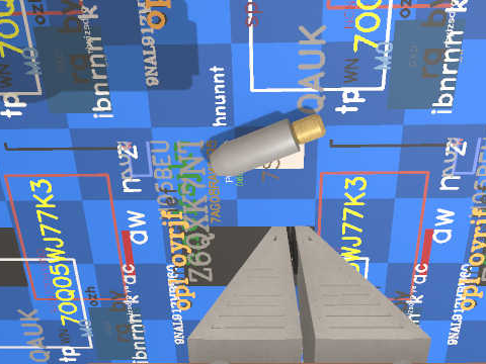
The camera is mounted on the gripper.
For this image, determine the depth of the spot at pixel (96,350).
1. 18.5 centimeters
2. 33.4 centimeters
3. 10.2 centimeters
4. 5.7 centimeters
2
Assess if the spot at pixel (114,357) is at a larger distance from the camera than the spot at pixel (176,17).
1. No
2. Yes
2
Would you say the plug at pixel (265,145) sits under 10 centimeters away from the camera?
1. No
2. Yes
1
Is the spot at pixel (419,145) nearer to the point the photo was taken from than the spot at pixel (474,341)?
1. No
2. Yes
2
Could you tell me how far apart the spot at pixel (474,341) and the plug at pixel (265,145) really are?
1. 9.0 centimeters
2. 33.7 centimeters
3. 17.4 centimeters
3
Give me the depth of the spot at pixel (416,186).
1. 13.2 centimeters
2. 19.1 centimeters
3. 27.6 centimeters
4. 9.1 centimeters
3
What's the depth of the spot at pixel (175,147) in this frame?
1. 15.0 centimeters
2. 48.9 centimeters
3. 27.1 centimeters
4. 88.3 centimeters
3
